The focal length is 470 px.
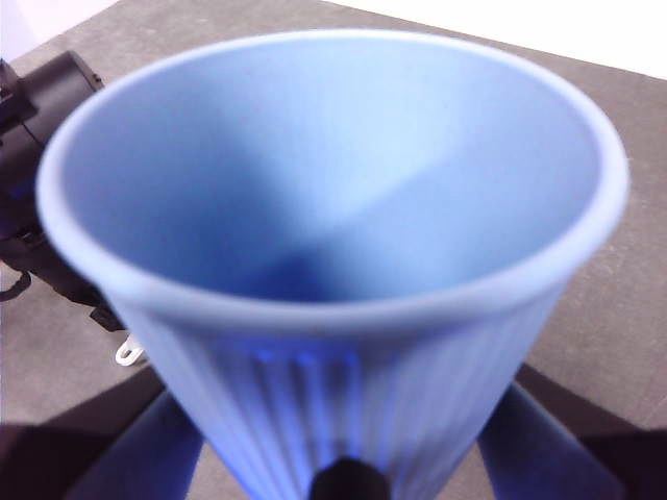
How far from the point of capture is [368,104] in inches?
4.21

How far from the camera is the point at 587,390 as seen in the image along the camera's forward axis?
1.258 ft

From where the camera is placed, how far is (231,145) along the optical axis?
10.6 centimetres

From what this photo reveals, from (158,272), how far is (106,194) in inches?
0.79

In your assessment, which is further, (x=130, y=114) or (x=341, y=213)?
(x=341, y=213)

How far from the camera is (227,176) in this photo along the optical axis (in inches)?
4.28

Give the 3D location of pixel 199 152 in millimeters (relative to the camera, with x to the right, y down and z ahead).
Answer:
(-31, -21, 102)

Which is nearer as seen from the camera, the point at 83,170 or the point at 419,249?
the point at 83,170

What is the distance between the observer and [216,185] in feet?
0.352

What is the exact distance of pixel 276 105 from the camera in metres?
0.106

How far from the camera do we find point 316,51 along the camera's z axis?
4.00 inches

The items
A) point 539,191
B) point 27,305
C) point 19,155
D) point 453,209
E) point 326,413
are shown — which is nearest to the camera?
point 326,413

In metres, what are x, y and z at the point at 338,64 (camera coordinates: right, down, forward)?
(-0.001, -0.040, 0.103)

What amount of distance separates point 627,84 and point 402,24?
34.1 centimetres

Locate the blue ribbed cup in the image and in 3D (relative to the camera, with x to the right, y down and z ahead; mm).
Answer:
[334, 240], at (-2, -2, 127)

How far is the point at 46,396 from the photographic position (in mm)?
396

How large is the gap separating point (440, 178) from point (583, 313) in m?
0.383
